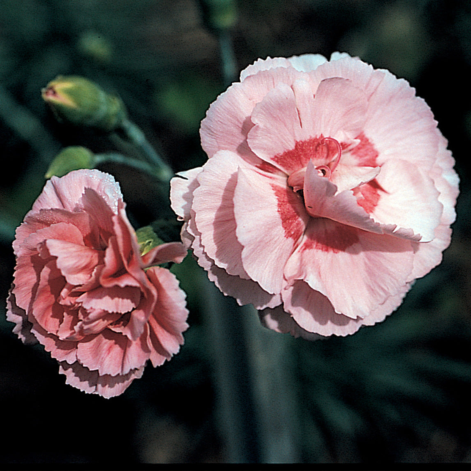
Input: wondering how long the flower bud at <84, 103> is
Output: 18 millimeters
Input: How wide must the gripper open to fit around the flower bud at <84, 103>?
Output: 9 millimeters
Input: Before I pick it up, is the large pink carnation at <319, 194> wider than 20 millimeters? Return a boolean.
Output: True
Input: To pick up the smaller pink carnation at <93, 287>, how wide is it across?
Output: 35 millimeters
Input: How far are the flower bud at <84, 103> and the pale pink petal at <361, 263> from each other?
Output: 67 millimeters
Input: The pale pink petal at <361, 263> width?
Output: 20 millimeters
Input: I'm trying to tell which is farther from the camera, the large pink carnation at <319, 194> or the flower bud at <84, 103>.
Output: The flower bud
